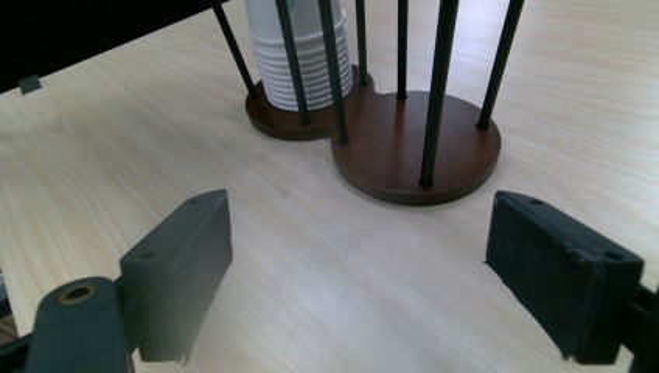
Looking at this photo, what's the depth of pixel [453, 252], in centimeters?

16.9 centimeters

camera to pixel [345, 249] longer than camera to pixel [104, 84]? Answer yes or no.

No

Does pixel [505, 39] fall at a range of less than 40 centimeters from the camera? Answer yes or no.

Yes

